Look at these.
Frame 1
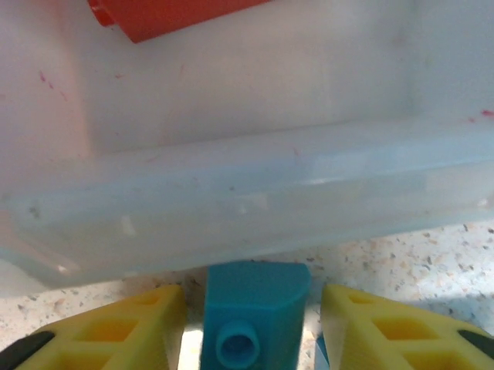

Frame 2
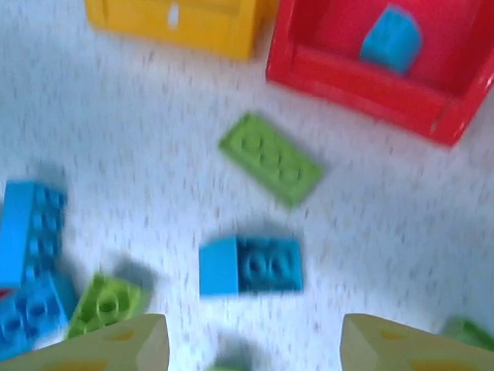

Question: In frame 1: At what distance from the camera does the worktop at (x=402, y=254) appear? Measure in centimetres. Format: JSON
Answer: {"result_cm": 10.1}

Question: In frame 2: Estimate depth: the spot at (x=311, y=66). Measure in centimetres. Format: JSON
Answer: {"result_cm": 23.9}

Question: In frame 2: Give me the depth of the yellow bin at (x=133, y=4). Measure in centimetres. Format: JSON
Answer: {"result_cm": 26.4}

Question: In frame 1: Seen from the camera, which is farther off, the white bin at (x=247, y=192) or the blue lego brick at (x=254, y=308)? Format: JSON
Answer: {"result": "blue lego brick"}

